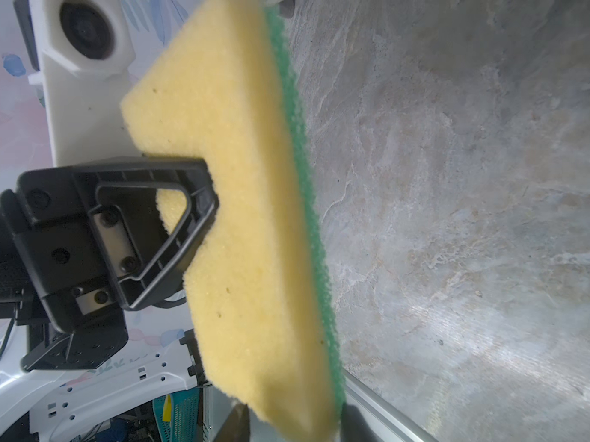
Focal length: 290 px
> To reach the sponge at 211,105, how far do I go left or right, up or down, forward or back?
1) 2 cm left / 9 cm down / 3 cm forward 2) 2 cm left / 9 cm up / 3 cm forward 3) 2 cm right / 9 cm up / 3 cm forward 4) 2 cm right / 9 cm down / 3 cm forward
2) 2 cm left / 9 cm up / 3 cm forward
